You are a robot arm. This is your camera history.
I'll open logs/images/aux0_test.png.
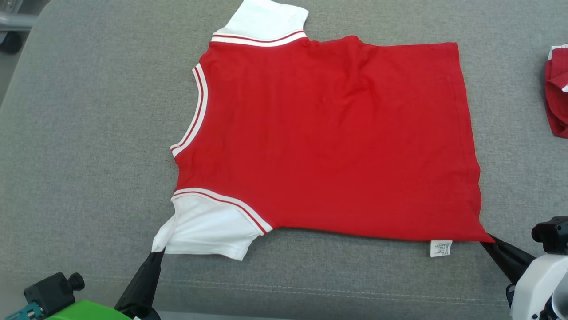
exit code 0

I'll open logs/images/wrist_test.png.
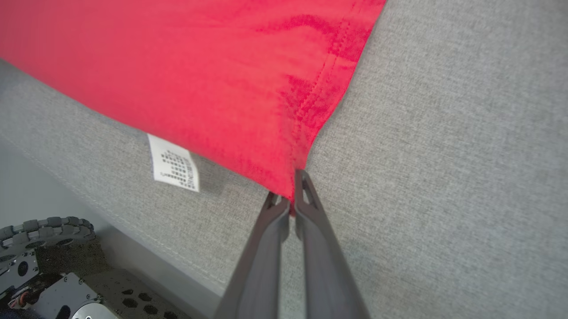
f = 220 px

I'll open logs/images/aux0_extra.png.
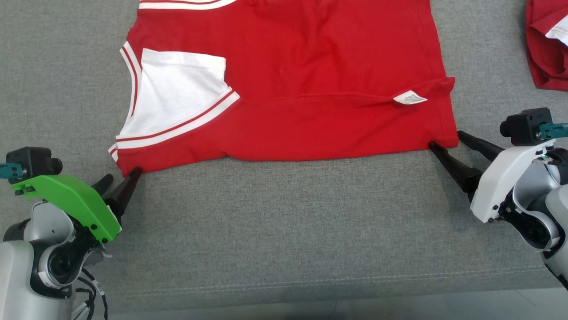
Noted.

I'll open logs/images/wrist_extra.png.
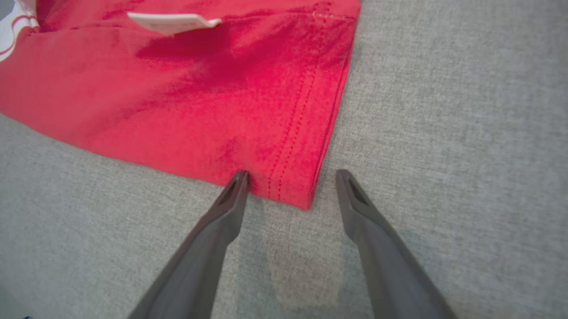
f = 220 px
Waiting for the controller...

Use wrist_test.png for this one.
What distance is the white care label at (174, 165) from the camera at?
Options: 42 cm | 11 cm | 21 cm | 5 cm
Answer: 11 cm
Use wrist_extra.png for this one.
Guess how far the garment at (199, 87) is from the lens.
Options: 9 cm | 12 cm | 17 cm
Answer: 12 cm
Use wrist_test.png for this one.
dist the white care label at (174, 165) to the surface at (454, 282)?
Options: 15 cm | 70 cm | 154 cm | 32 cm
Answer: 15 cm
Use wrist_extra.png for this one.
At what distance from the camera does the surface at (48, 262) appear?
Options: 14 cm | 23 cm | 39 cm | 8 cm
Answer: 14 cm
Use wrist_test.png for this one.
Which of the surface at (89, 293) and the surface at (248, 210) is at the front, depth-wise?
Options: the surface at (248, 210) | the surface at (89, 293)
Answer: the surface at (248, 210)
